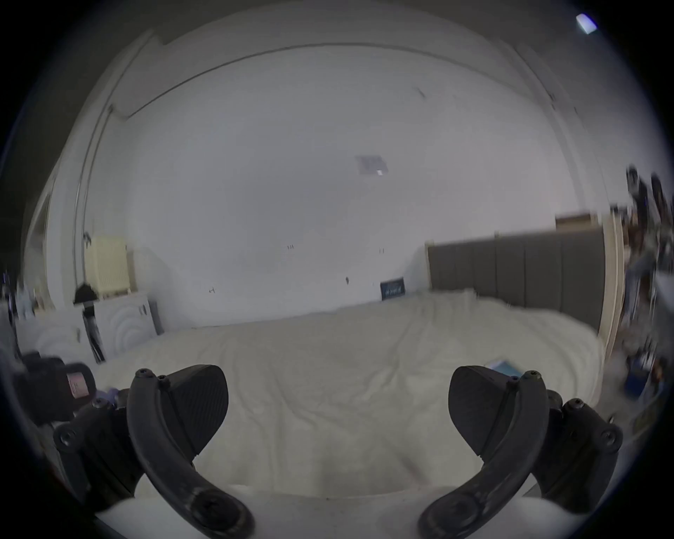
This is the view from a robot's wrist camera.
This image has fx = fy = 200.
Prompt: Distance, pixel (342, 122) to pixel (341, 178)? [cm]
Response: ~51.8 cm.

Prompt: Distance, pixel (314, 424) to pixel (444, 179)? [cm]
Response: ~180.3 cm.

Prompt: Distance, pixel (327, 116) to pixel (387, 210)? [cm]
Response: ~91.4 cm.

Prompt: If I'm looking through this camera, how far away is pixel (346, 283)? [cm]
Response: ~135.3 cm.

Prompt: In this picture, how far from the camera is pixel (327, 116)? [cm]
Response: ~129.9 cm.

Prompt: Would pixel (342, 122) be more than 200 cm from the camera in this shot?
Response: No.

